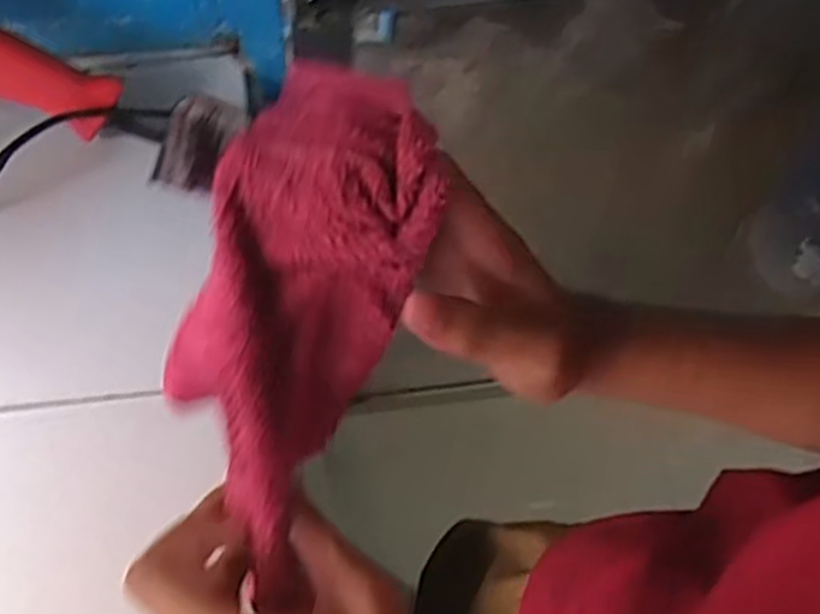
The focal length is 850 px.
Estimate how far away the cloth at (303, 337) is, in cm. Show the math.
Opposite edges: (428, 121), (254, 608)
Actual span ≈ 18.9 cm
Apparent span = √((428 - 254)² + (608 - 121)²) = 517 px
Depth = focal length × actual span / apparent span = 850 × 18.9 / 517 = 31.1 cm
